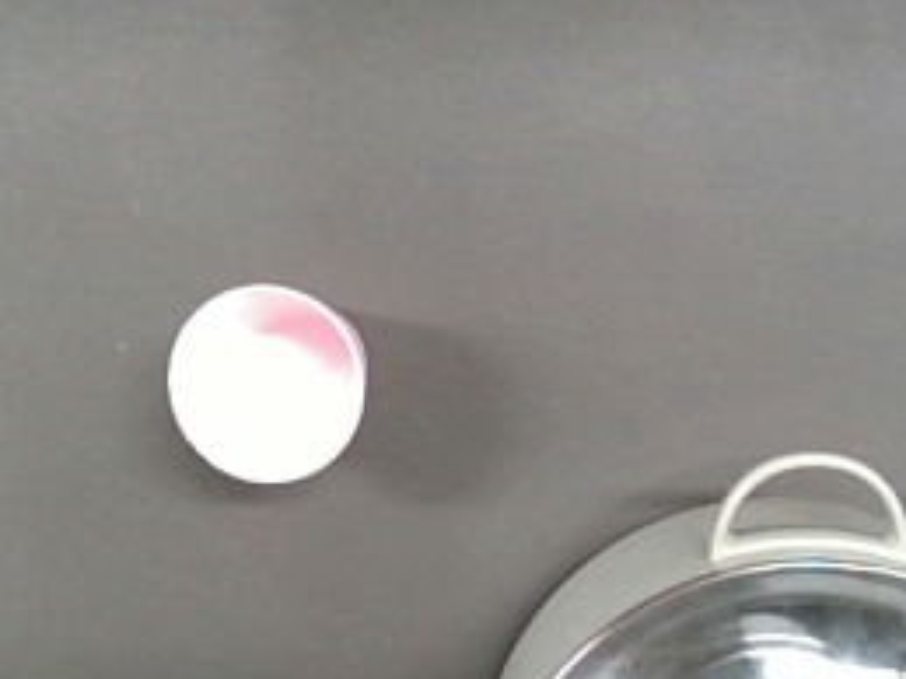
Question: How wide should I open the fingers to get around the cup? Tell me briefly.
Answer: About 78mm, judging by the image.

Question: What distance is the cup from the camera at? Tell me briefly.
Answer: Its depth is about 545mm.

